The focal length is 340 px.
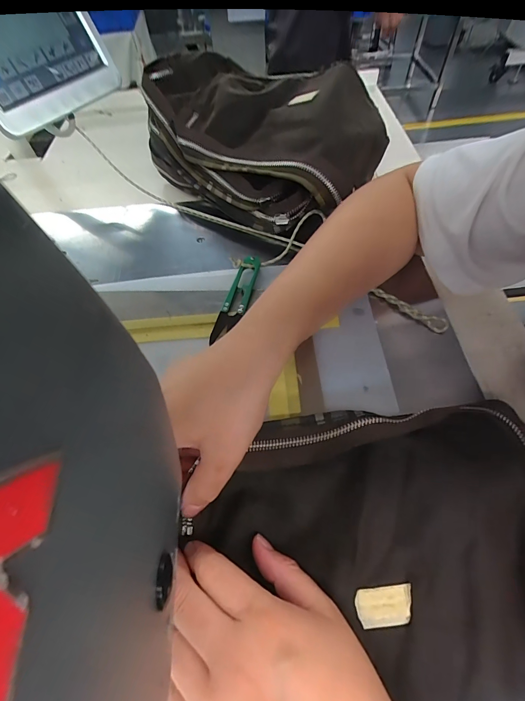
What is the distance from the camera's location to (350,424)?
0.765ft

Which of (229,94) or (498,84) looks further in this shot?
(498,84)

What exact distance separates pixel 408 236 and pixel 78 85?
1.259 feet

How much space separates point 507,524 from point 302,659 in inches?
5.91

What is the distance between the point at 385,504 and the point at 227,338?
145mm

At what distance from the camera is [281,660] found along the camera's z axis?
148 millimetres

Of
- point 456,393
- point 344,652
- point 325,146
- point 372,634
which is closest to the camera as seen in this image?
point 344,652

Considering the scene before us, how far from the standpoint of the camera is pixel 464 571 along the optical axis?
0.196m

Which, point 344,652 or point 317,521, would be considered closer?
point 344,652

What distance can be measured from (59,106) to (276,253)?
277 mm

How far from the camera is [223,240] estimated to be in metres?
0.378

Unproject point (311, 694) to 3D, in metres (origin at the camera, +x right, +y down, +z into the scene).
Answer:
(0.020, 0.144, 0.142)

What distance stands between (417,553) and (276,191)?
31.3 centimetres

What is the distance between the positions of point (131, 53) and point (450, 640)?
222.8cm

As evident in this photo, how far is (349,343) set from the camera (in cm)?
29.6

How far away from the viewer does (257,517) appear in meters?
0.222

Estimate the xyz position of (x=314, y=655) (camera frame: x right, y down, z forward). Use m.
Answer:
(0.023, 0.136, 0.152)

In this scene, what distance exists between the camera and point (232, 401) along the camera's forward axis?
193mm

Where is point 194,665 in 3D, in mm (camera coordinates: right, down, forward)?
(-30, 141, 152)

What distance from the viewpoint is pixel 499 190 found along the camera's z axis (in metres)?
0.226

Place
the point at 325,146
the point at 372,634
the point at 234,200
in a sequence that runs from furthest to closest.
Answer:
the point at 234,200 → the point at 325,146 → the point at 372,634

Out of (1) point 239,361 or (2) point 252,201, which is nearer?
(1) point 239,361

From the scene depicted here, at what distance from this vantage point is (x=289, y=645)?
0.152 meters
